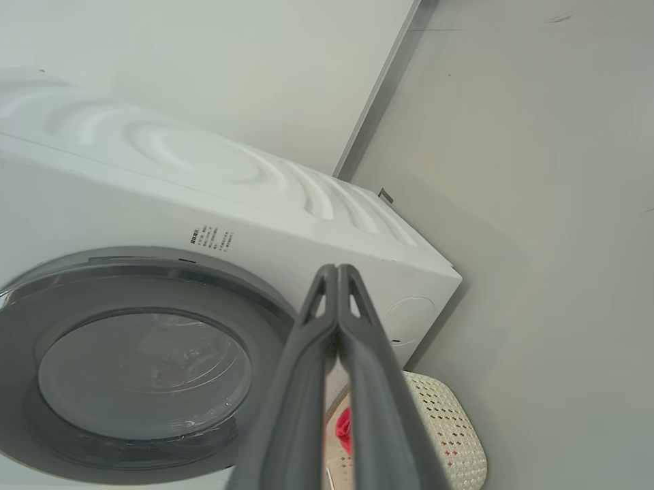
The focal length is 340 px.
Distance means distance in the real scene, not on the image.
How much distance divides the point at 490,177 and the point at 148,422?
73.8cm

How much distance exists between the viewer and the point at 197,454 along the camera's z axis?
1.726 ft

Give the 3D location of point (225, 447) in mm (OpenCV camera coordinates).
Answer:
(-166, 329, 521)

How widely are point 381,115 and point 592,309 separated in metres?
0.748

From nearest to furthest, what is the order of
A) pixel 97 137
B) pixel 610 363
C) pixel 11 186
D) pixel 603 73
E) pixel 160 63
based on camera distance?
pixel 11 186 → pixel 610 363 → pixel 97 137 → pixel 603 73 → pixel 160 63

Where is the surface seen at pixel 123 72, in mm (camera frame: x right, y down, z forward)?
(-454, -385, 763)

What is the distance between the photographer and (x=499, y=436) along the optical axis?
444 mm

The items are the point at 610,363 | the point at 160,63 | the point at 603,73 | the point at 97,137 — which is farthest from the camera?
the point at 160,63

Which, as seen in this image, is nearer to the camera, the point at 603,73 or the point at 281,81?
the point at 603,73

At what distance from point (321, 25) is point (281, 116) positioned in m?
0.225

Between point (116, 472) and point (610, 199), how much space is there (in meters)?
0.831

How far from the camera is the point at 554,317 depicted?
439 millimetres

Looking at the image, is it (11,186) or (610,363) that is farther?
(610,363)

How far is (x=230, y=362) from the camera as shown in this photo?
1.635 ft

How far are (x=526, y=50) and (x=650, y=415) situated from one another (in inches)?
25.51

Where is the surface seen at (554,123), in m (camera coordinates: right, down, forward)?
(0.364, -0.195, 0.549)

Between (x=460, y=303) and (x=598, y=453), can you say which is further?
(x=460, y=303)

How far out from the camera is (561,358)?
0.413m

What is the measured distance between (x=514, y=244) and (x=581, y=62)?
307 mm

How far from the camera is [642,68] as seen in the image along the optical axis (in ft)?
1.484

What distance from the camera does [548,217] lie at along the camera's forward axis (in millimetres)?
502

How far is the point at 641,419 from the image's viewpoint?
321 millimetres

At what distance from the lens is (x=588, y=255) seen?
0.431m
